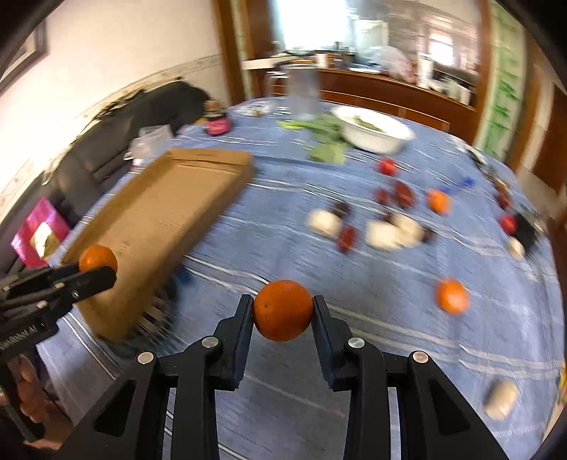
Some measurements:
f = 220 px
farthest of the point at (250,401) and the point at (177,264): point at (177,264)
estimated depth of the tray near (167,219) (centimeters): 27.8
